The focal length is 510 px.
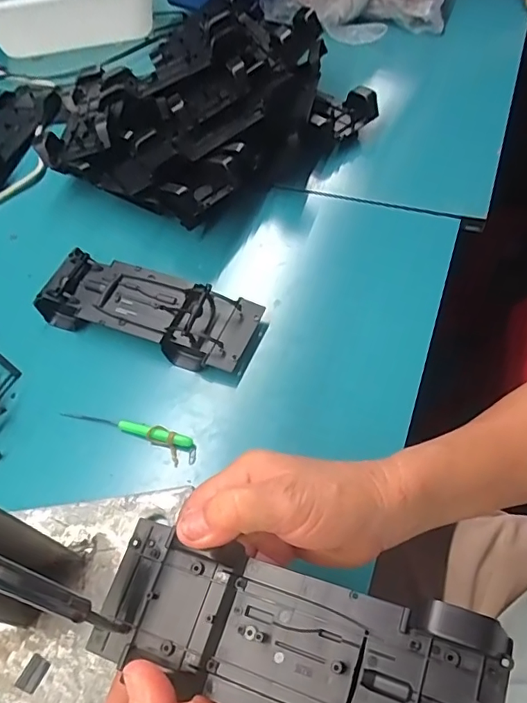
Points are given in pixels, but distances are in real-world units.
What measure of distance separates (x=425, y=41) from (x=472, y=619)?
2.510 ft

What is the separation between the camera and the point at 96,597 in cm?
32.4

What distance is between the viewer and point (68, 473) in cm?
39.3

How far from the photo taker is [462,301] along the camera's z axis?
1.171 metres

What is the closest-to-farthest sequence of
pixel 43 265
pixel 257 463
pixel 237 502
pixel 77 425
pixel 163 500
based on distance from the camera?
pixel 237 502 < pixel 257 463 < pixel 163 500 < pixel 77 425 < pixel 43 265

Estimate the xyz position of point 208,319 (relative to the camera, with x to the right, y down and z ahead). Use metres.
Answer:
(-0.047, -0.022, 0.459)

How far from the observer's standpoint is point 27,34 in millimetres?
740

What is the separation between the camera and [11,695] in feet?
0.967

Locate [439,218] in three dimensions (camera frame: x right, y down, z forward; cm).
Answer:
(17.6, -12.5, 52.0)

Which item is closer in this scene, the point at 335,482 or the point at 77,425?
the point at 335,482

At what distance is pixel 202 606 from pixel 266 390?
20.5cm

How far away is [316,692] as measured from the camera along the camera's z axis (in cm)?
20.6

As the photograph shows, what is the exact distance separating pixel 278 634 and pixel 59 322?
35.5 centimetres

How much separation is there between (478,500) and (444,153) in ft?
2.261

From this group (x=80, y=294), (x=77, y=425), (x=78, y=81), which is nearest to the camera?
(x=77, y=425)

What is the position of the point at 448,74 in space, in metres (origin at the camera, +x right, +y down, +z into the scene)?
(0.261, -0.374, 0.767)

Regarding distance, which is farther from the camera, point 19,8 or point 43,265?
point 19,8

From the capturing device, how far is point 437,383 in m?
0.834

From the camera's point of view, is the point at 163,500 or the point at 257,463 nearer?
the point at 257,463

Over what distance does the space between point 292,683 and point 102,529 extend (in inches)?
7.65

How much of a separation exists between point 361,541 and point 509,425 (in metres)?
0.126

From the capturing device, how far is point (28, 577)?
20.9cm

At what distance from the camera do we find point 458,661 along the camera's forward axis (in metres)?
0.196
